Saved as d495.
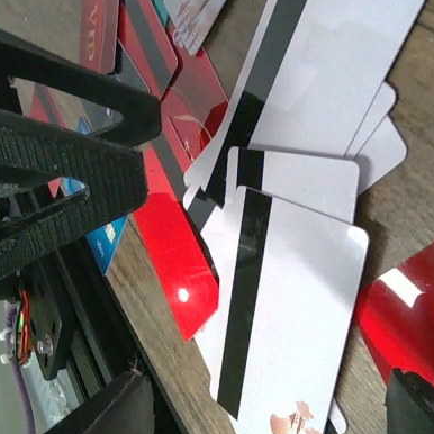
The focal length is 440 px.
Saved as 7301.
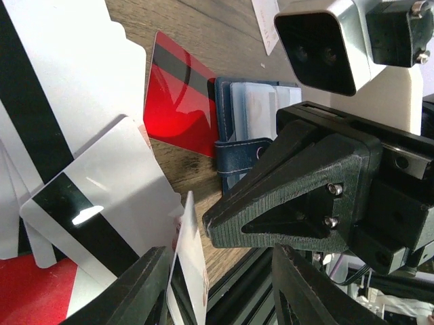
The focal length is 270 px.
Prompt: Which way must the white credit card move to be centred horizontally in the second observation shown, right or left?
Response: Right

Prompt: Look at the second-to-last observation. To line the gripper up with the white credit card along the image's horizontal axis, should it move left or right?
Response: Right

